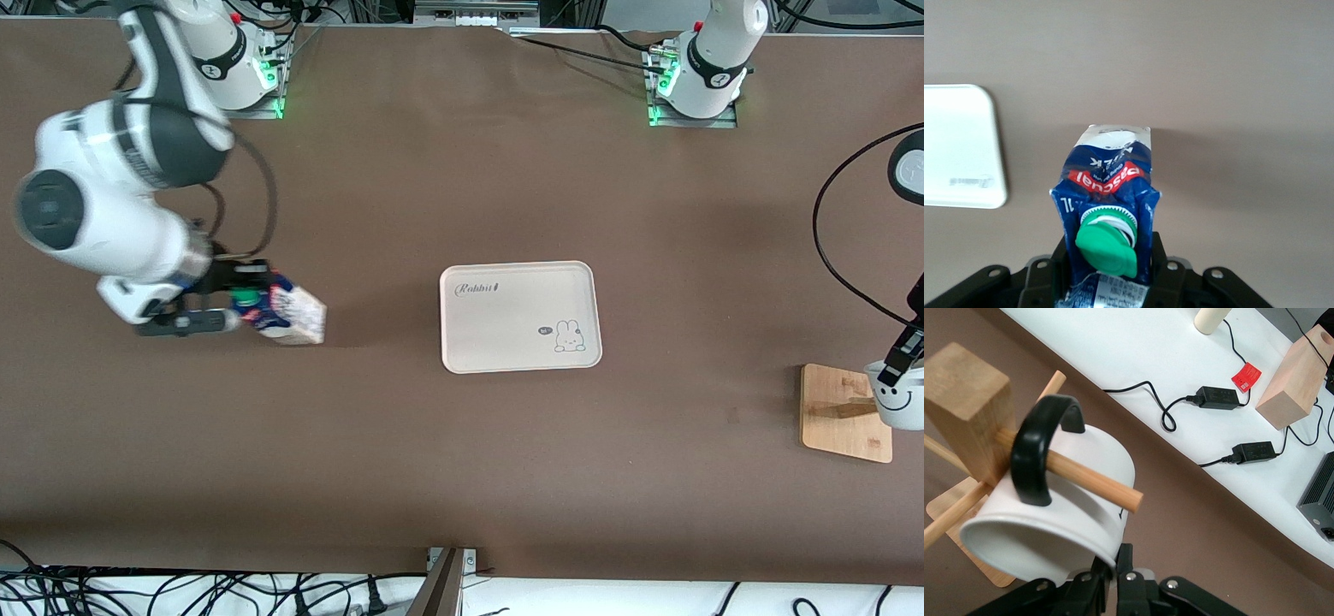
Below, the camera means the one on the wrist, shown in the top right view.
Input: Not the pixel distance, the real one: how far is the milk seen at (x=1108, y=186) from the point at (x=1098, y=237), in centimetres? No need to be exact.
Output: roughly 3 centimetres
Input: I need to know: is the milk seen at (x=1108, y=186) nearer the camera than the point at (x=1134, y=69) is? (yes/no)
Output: yes
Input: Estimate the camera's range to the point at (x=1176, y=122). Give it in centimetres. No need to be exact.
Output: Looks like 38 centimetres.
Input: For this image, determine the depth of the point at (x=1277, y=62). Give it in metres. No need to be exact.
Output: I'd say 0.33 metres.
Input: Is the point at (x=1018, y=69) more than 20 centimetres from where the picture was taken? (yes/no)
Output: yes
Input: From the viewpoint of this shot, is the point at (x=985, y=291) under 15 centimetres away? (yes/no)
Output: yes
